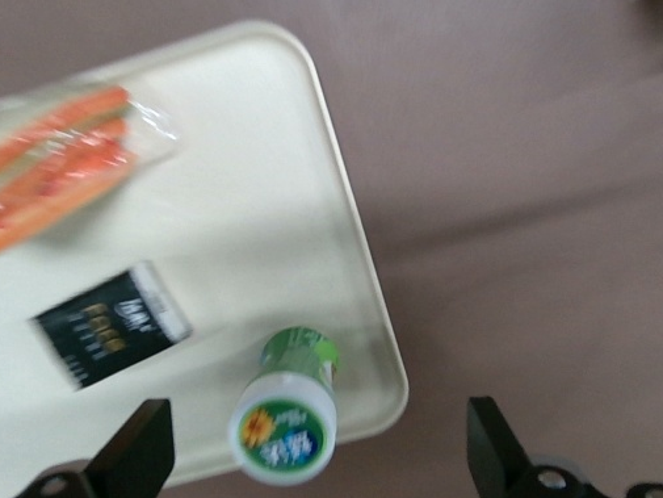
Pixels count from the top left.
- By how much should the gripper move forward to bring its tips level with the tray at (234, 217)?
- 6.5 inches
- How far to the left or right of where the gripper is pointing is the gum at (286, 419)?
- Left: 1.0 inches
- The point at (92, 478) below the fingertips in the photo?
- Yes
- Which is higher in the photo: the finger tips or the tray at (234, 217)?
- The tray at (234, 217)
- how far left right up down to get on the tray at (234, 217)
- Left: 2.6 inches and up: 1.6 inches
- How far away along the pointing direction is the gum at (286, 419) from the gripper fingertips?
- 3.5 inches
